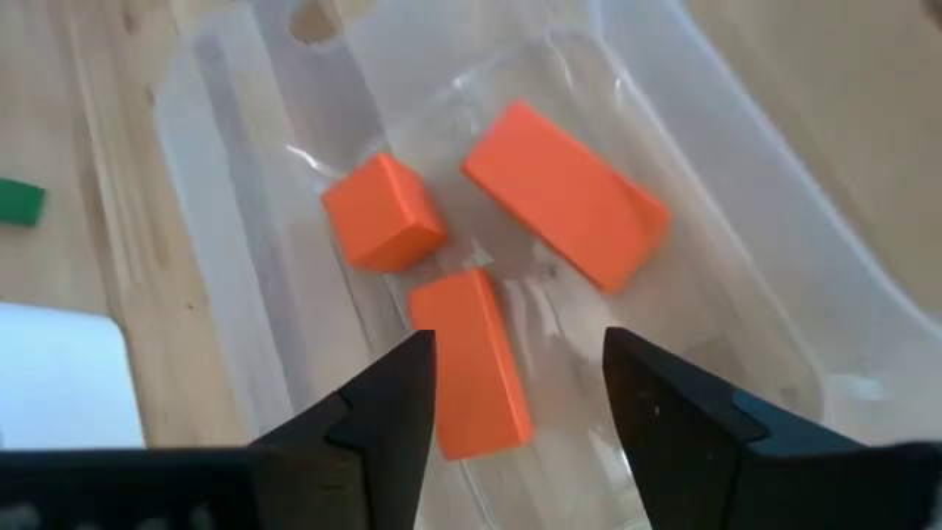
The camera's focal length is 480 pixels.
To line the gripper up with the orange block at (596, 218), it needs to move 2.4 cm right.
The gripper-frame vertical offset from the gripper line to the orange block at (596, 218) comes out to 2.0 cm up.
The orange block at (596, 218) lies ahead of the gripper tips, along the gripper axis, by 4.1 cm.
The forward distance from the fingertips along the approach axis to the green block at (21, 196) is 19.0 cm.
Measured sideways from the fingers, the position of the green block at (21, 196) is 29.2 cm left.
